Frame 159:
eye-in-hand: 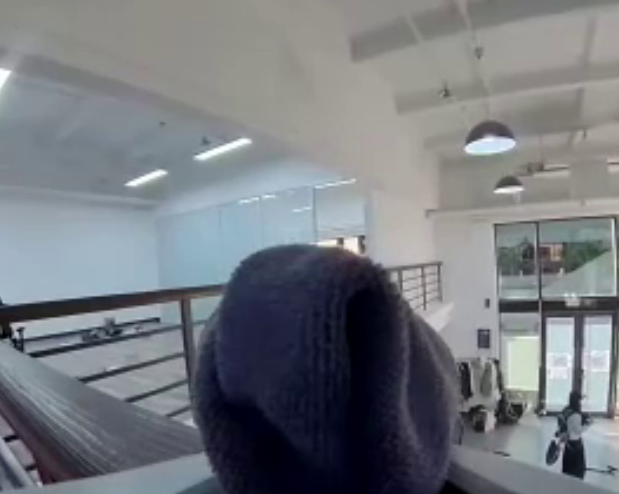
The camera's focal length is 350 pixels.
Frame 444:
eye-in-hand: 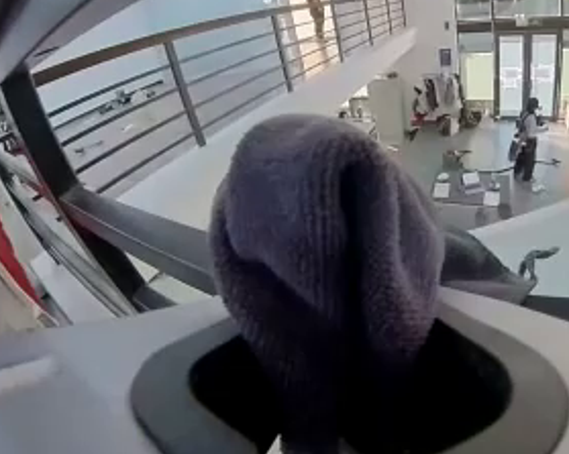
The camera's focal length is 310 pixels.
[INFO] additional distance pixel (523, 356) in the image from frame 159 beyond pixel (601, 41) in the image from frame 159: 3.15 metres
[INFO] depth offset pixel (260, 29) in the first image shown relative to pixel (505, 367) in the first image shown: -3.58 metres
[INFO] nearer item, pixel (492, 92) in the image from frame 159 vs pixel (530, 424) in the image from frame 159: pixel (492, 92) in the image from frame 159
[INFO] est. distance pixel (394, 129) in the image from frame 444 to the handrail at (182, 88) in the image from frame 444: 6.08 metres
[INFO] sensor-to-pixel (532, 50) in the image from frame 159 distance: 3.33 metres
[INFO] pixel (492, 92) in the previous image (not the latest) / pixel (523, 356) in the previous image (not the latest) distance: 4.96 metres
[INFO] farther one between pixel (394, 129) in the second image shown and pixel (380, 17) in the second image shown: pixel (394, 129) in the second image shown
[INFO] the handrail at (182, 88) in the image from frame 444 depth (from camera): 1.95 metres
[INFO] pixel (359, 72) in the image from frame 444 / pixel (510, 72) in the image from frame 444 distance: 4.32 metres
